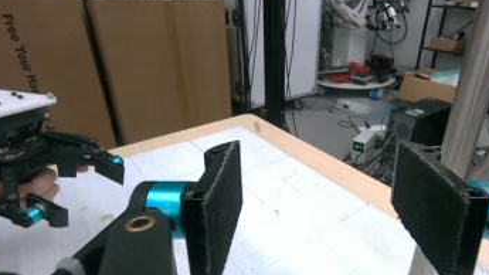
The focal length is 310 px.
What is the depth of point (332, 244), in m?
0.418
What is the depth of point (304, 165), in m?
0.602
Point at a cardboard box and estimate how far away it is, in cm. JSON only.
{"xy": [162, 43], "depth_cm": 177.2}
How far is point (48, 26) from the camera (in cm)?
150.3
